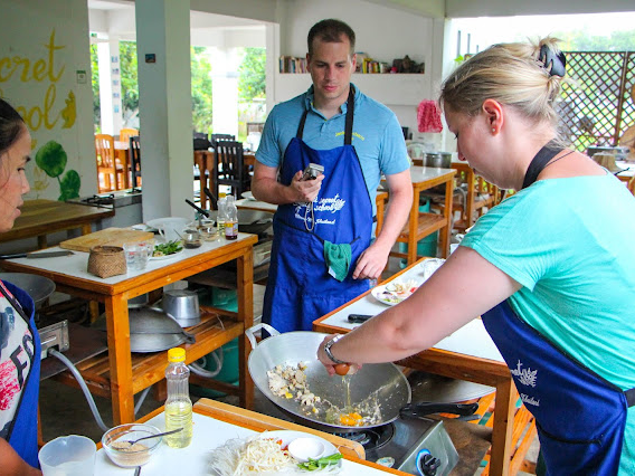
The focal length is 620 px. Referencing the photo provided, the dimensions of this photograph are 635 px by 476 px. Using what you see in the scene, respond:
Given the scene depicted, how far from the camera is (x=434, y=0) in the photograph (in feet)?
27.4

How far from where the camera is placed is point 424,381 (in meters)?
2.38

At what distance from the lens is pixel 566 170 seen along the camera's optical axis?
1.18 meters

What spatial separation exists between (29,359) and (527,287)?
3.30 feet

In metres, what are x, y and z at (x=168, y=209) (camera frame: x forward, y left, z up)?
(4.78, 1.16, 0.22)

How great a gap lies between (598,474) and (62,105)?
18.5 ft

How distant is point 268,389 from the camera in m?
1.74

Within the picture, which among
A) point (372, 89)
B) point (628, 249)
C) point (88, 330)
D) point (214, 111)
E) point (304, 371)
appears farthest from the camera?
point (214, 111)

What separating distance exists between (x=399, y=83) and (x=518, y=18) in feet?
5.97

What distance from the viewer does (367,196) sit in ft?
8.83

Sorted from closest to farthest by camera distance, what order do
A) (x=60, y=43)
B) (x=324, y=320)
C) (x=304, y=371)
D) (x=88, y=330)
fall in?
(x=304, y=371) < (x=324, y=320) < (x=88, y=330) < (x=60, y=43)

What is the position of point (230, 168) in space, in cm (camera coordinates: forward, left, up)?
(862, 121, 98)

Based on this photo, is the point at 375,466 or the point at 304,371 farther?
the point at 304,371

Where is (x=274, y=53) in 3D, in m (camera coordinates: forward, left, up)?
(10.18, 0.71, 3.05)

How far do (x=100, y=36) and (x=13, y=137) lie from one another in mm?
11447

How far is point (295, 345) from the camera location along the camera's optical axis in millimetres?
1927

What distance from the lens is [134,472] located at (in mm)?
1263

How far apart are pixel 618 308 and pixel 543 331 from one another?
0.14 metres

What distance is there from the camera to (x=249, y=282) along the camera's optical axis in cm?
309

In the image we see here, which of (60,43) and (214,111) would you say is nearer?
(60,43)

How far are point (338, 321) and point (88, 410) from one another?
188 cm

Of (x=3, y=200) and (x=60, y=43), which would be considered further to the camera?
(x=60, y=43)

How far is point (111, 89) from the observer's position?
11.9m
